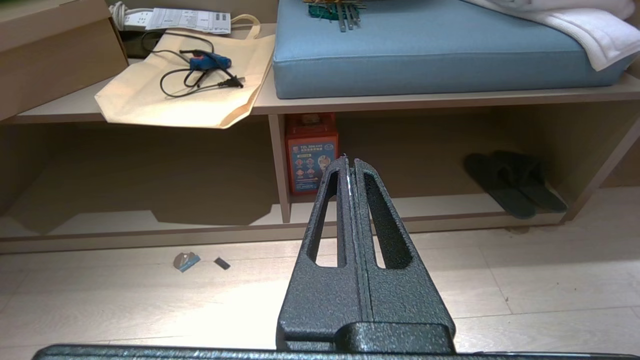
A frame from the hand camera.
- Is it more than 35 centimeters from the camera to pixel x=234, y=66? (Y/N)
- Y.
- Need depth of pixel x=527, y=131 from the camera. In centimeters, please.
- Around 106.3 centimeters.
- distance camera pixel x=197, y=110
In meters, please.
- Around 0.622 meters.
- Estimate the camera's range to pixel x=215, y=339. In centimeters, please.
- Around 72.2 centimeters.
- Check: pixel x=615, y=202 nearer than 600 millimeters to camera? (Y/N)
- N.
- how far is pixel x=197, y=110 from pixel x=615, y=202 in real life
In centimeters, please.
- Around 124.7 centimeters.
